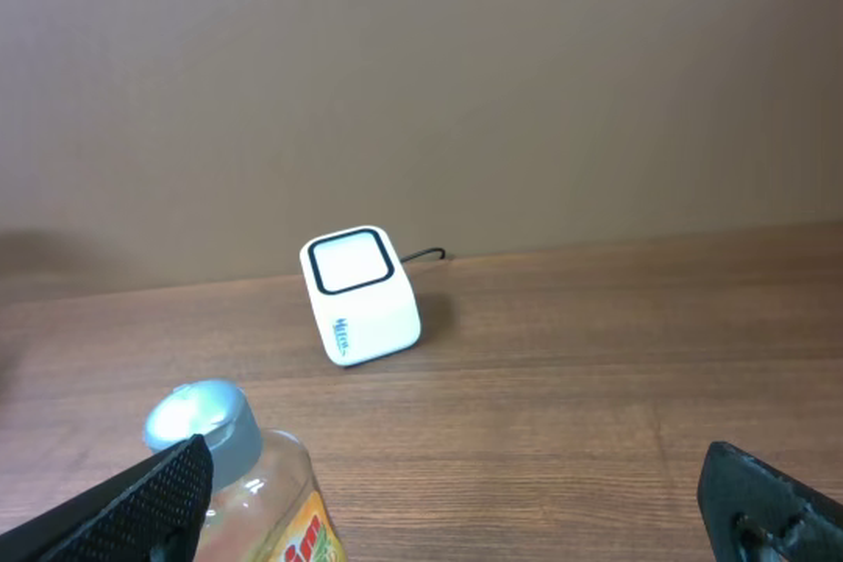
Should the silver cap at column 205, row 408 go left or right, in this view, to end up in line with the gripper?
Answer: right
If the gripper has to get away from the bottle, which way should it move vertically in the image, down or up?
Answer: up
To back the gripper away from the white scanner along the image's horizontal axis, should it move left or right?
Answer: right
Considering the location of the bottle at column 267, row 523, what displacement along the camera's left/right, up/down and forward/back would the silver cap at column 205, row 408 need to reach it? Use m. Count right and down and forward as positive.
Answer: (+0.016, +0.041, +0.009)
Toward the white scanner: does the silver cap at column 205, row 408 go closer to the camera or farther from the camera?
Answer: farther
